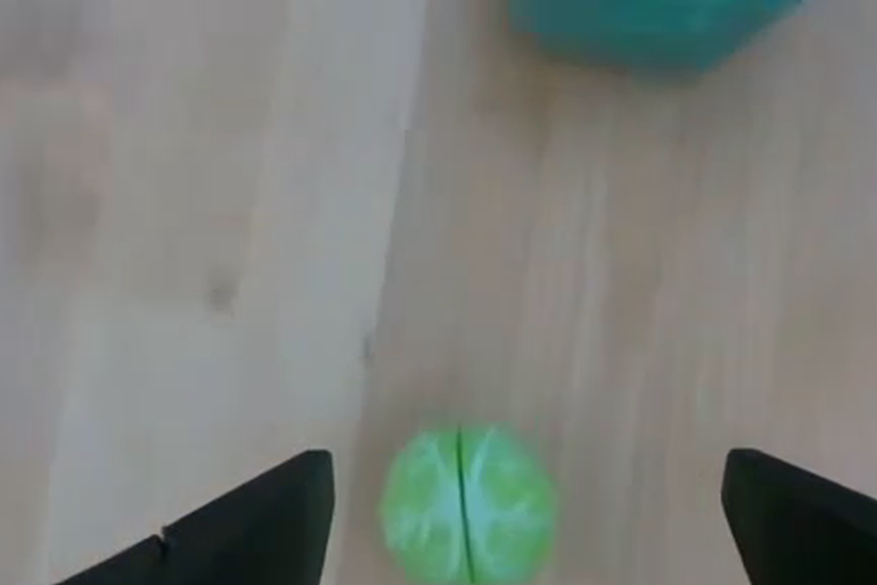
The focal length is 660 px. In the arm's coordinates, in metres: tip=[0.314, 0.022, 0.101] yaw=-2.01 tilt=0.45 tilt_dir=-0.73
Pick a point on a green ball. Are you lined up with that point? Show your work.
Green ball: at (466, 505)
Going straight down, the gripper lands at: (472, 457)
Offset right in the image ~ -0.003 m
Offset up in the image ~ -0.013 m
Image right, in the arm's axes = (cos(yaw), sin(yaw)) = (cos(-2.01), sin(-2.01)) = (-0.425, -0.905)
Image up, in the arm's axes = (-sin(yaw), cos(yaw)) = (0.905, -0.425)
Move = offset right * image right + offset up * image up = -0.003 * (-0.425, -0.905) + (-0.013) * (0.905, -0.425) = (-0.010, 0.008) m
Goal = tip + move = (0.314, 0.022) + (-0.010, 0.008) = (0.304, 0.030) m
Distance to move = sqrt((-0.010)**2 + 0.008**2) = 0.013 m
Lined up (within 0.02 m)? 0.013 < 0.02, so yes
